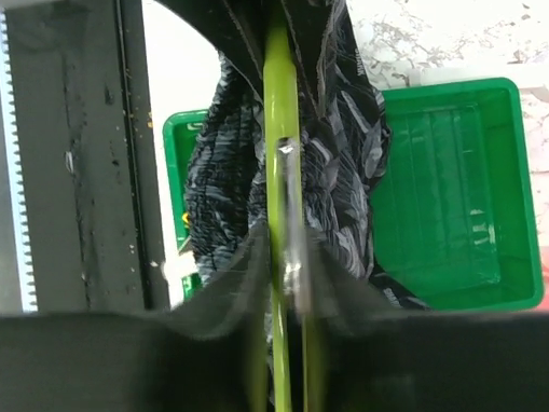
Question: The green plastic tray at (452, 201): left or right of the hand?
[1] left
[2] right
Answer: [2]

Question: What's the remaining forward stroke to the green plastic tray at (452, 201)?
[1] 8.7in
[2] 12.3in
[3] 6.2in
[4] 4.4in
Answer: [1]

